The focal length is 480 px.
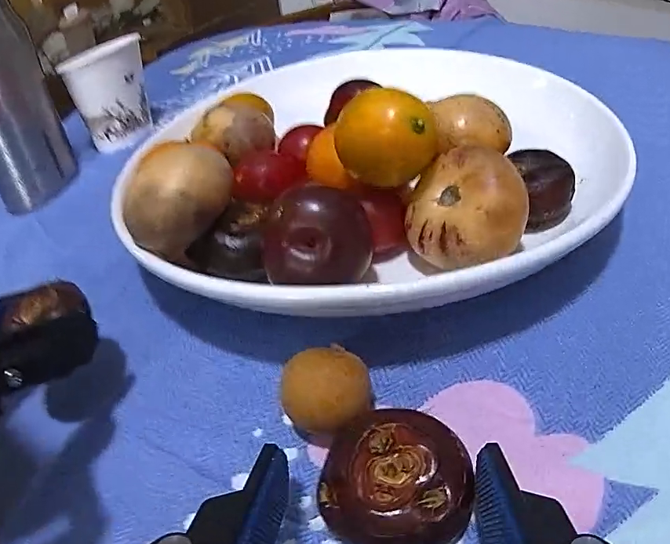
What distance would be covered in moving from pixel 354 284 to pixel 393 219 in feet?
0.11

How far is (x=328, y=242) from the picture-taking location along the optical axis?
0.493ft

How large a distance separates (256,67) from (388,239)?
1.127ft

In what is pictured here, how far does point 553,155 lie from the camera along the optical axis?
0.19m

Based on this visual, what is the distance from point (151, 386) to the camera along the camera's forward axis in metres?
0.17

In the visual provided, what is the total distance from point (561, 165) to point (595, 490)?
129 millimetres

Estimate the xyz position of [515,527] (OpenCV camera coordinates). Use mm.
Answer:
(32, 46, 75)

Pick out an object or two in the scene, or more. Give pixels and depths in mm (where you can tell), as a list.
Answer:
- dented silver bottle (0, 82)
- small tan round fruit (325, 388): 135 mm
- white oval bowl (601, 175)
- paper cup (106, 85): 324 mm

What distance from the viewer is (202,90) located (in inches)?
16.74

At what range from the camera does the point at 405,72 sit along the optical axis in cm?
31.3

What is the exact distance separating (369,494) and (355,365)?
40mm

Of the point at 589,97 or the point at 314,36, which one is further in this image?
the point at 314,36

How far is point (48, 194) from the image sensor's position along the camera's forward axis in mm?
324

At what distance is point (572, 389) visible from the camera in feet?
0.46

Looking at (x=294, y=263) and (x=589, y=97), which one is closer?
(x=294, y=263)

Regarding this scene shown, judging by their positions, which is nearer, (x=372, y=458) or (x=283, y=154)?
(x=372, y=458)

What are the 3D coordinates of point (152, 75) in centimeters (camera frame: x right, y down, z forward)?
(-22.1, -23.9, 51.9)

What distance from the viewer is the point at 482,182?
0.16 meters
